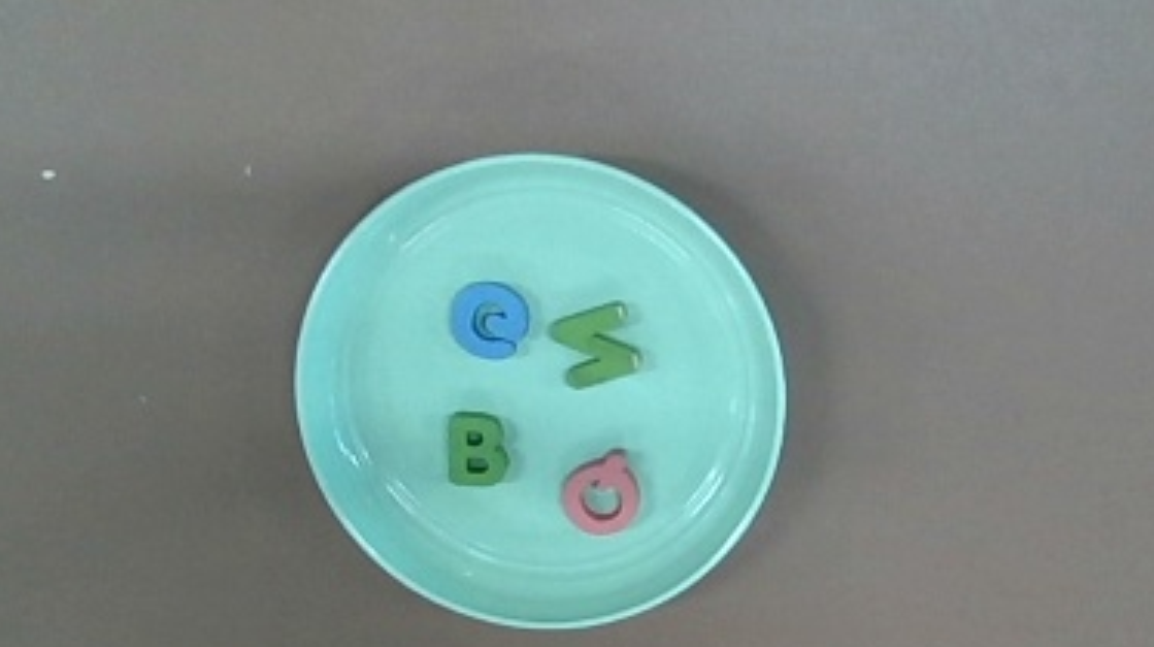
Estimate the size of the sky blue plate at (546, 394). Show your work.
True size ≈ 19.7 cm
Edge pixels: (366, 218), (714, 566)
Size in pixels = √((714 − 366)² + (566 − 218)²) = 492 px
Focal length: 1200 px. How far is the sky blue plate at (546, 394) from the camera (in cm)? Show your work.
Depth = focal length × true size / size in pixels = 1200 × 19.7 / 492 = 48.0 cm
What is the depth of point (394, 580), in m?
0.531
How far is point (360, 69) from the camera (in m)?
0.470
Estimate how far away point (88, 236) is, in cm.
48.8
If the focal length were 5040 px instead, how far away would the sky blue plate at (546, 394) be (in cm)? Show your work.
Depth = focal length × true size / size in pixels = 5040 × 19.7 / 492 = 201.8 cm
